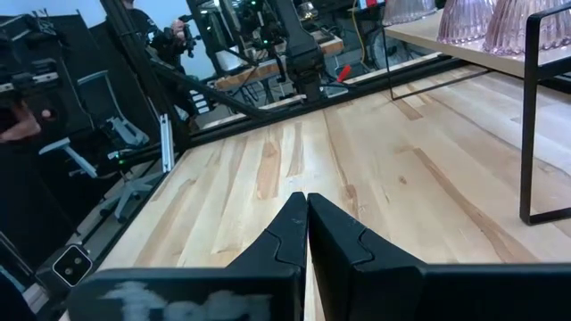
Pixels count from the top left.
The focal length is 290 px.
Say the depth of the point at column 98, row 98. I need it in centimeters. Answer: 213.8
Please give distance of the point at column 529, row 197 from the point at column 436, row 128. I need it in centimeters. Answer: 22.7
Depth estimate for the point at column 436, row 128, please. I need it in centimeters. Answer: 46.1
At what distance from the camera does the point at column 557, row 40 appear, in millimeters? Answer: 214
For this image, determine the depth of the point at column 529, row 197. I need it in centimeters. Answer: 25.1
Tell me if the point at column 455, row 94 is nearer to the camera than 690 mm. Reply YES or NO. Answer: YES
